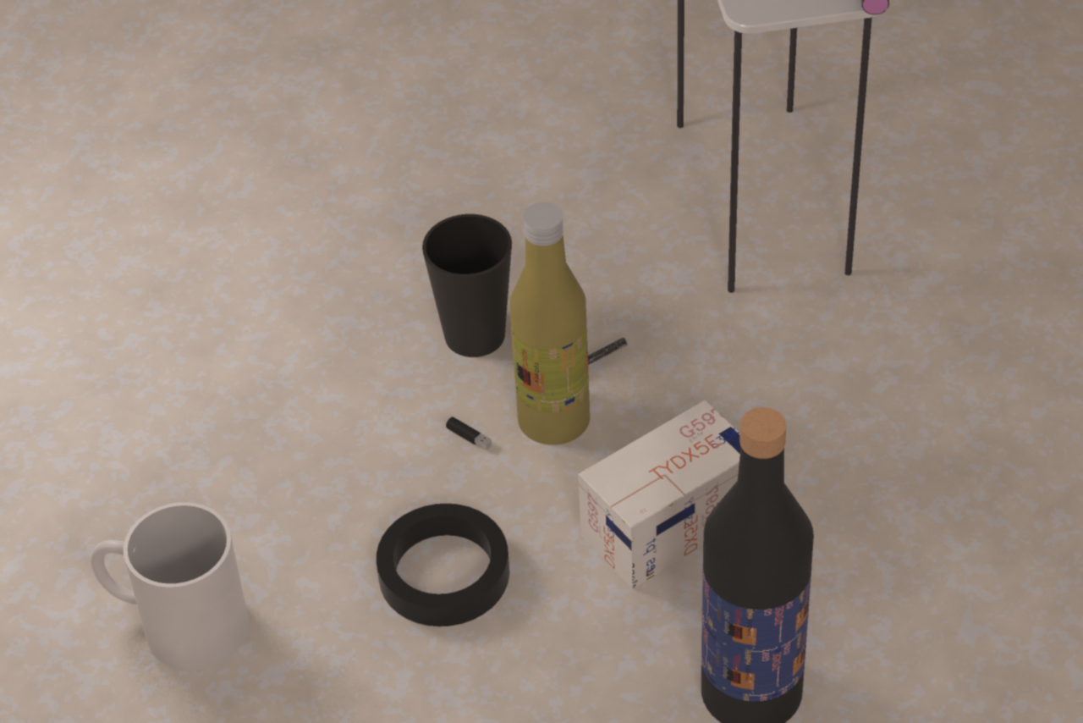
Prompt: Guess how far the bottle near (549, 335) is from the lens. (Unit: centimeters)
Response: About 186cm

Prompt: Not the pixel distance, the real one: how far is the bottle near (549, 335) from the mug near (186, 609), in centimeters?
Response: About 35cm

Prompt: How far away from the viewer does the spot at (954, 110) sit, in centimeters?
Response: About 222cm

